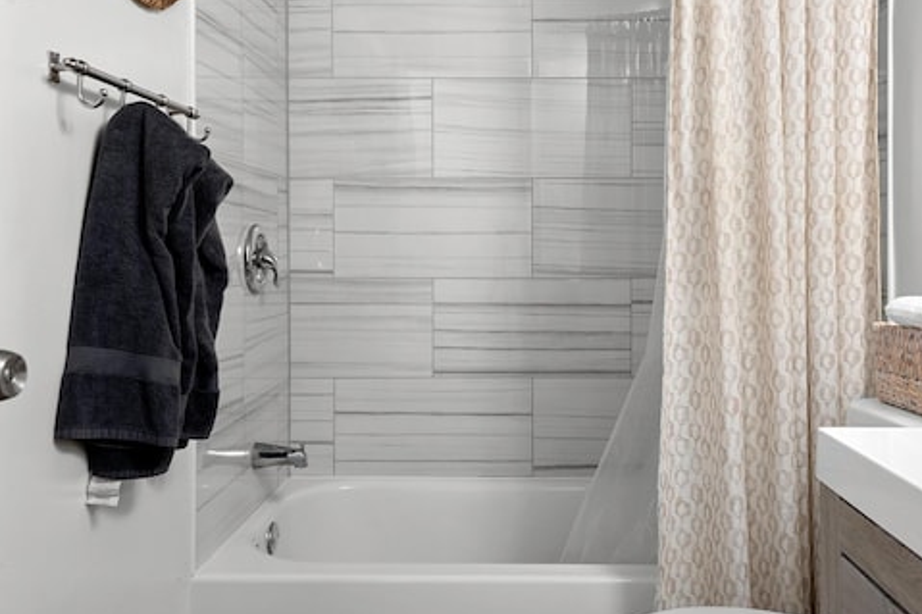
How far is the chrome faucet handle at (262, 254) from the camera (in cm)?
229.7
